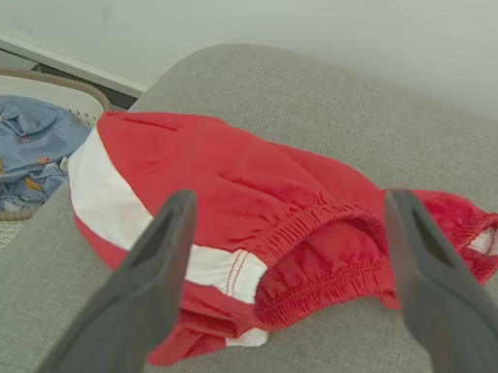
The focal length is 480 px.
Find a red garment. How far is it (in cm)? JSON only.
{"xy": [289, 251], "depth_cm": 22.5}
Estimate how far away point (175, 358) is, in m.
0.239
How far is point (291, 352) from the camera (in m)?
0.254
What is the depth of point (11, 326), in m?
0.262
